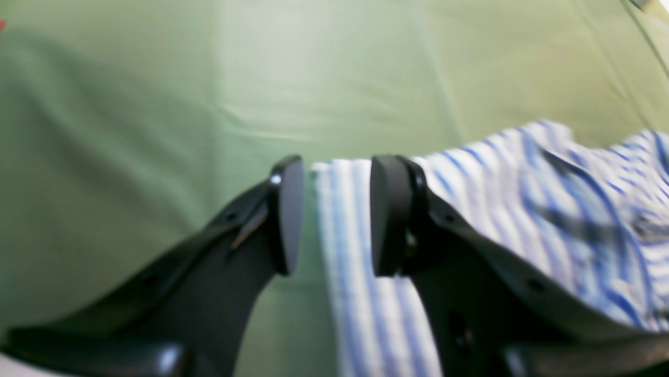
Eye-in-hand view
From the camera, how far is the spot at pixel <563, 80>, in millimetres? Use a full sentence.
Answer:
The spot at pixel <563, 80> has a depth from the camera of 333 millimeters.
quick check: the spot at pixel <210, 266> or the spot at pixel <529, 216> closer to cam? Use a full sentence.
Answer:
Looking at the spot at pixel <210, 266> and the spot at pixel <529, 216>, the camera sits closer to the spot at pixel <210, 266>.
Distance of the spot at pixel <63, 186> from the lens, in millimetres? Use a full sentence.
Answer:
The range from the camera to the spot at pixel <63, 186> is 225 millimeters.
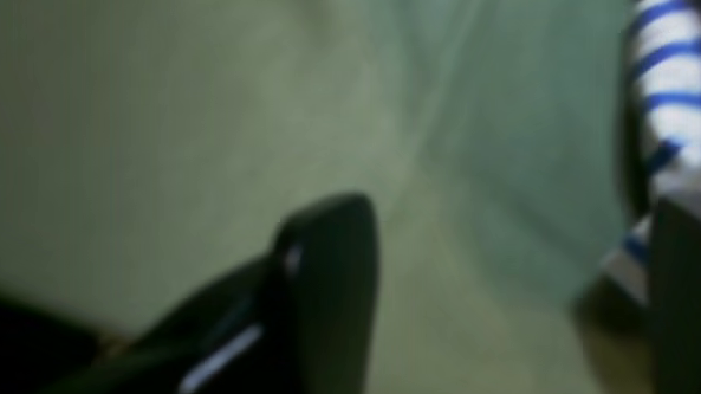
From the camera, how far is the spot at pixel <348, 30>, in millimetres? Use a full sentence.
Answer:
The spot at pixel <348, 30> has a depth from the camera of 203 millimeters.
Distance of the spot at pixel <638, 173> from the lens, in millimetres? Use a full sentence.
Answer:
The range from the camera to the spot at pixel <638, 173> is 206 millimeters.
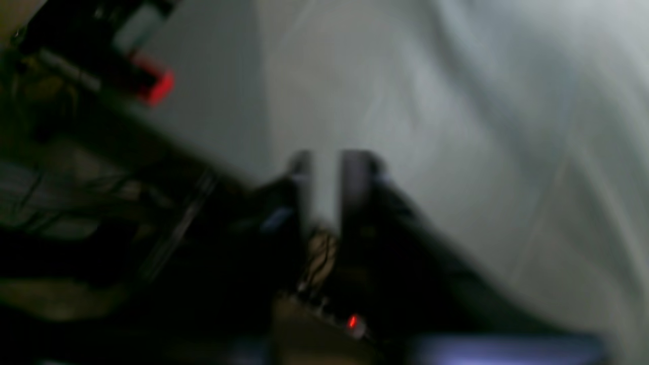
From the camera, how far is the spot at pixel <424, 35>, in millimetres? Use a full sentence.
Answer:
The spot at pixel <424, 35> has a depth from the camera of 248 millimeters.
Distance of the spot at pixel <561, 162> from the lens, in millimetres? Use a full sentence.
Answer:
The range from the camera to the spot at pixel <561, 162> is 217 millimeters.
